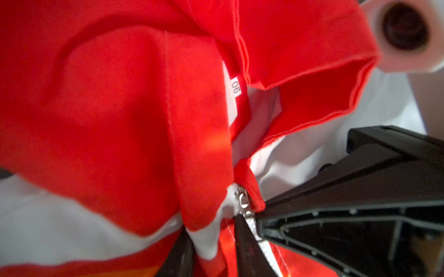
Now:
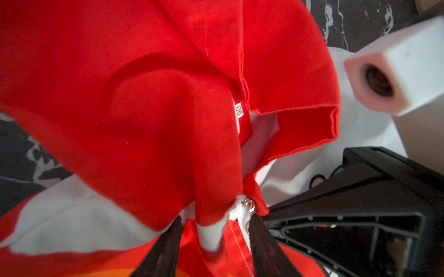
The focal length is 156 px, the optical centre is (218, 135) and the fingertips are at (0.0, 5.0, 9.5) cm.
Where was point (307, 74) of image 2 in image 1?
[326, 23]
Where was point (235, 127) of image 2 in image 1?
[224, 103]
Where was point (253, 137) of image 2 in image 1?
[252, 122]
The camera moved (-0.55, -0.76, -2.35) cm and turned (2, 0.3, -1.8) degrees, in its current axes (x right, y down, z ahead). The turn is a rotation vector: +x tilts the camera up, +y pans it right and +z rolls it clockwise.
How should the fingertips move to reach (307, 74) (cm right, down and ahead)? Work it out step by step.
Match in image 1: (326, 23)
Lens distortion: small
Without the rotation = (326, 23) rotated by (-2, -0.3, 1.8) degrees = (326, 35)
Disparity in y = 35 - 74 = -39 px
Pixels from centre = 35 - 135 = -100 px
Depth = (focal length · move down - pixels from centre · move ahead) / disparity = (156 · (-0.76) - (-100) · (-2.35)) / (-39) = (-118.56 - 235) / (-39) = -353.56 / (-39) = 9.1 cm
Right of the camera ≈ 5.2 cm
Down from the camera ≈ -3.4 cm
Offset = (right, down, depth) - fingertips = (5.2, -3.4, 9.1) - (0.0, 5.0, 9.5) = (5.2, -8.4, -0.4) cm
Would the fingertips close on that exact spot? no
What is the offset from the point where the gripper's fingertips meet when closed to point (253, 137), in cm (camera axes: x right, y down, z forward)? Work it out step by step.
Match in image 1: (252, 122)
Lens distortion: small
Without the rotation = (252, 122) rotated by (-2, -0.3, 1.8) degrees = (251, 129)
Disparity in y = 129 - 137 = -8 px, too small to triangulate
Depth ≈ 11.4 cm
Right of the camera = (x - centre x) · depth / focal length = (253 - 218) · 11.4 / 156 = 2.6 cm
Down from the camera = (y - centre y) · depth / focal length = (137 - 135) · 11.4 / 156 = 0.1 cm
Offset = (right, down, depth) - fingertips = (2.6, 0.1, 11.4) - (0.0, 5.0, 9.5) = (2.6, -4.9, 1.9) cm
Would the fingertips close on that exact spot? no
